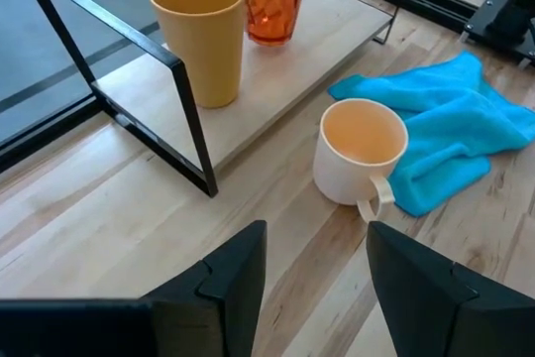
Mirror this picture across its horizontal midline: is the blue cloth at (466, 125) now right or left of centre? right
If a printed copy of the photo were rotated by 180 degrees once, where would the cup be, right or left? left
